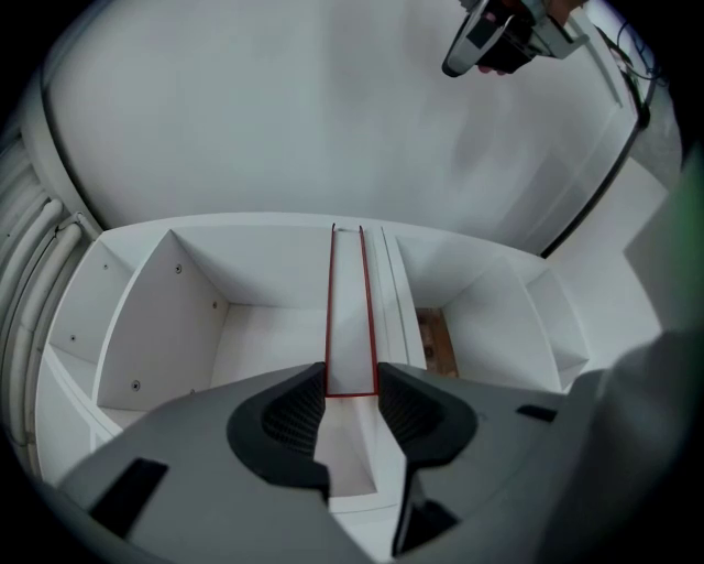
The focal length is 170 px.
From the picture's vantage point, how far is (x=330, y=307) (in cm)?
12.7

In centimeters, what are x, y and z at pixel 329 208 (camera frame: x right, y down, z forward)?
(-7.5, -25.1, 54.9)

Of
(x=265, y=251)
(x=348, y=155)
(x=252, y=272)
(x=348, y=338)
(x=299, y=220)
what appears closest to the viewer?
(x=348, y=338)

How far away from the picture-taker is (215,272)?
10.30 inches

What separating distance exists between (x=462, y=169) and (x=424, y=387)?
2.082ft

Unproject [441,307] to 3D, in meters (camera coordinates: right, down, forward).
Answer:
(0.253, 0.076, 0.427)

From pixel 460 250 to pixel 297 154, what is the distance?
48.2 centimetres

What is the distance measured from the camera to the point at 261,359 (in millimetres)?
314

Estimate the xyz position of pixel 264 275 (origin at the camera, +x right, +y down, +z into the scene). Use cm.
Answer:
(-15.5, -0.9, 27.9)

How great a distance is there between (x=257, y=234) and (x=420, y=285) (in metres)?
0.31

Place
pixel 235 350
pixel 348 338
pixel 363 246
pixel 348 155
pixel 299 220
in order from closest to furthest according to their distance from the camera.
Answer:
pixel 348 338 → pixel 363 246 → pixel 299 220 → pixel 235 350 → pixel 348 155

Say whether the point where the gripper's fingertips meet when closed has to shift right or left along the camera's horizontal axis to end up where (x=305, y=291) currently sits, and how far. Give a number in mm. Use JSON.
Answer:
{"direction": "left", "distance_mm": 100}

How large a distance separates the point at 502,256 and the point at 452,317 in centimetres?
19.7

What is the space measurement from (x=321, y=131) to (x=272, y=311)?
48.6cm

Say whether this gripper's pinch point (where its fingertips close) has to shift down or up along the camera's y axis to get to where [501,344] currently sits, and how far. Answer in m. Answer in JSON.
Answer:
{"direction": "down", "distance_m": 0.065}

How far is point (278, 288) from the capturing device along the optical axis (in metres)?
0.31

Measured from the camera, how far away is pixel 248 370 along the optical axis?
0.29 m

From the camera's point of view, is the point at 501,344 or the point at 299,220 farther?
the point at 501,344

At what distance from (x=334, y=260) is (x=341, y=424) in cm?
32.0

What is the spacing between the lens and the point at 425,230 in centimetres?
23.7

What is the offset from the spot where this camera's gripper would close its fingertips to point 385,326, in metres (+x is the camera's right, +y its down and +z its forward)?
(0.022, -0.014, 0.030)

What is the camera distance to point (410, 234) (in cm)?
22.7

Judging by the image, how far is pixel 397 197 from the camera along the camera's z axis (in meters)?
0.52

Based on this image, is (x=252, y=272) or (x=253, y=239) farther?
(x=252, y=272)

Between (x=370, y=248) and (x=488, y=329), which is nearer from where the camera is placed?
(x=370, y=248)

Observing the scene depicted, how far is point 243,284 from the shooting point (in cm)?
30.0

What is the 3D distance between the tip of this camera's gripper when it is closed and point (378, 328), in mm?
33
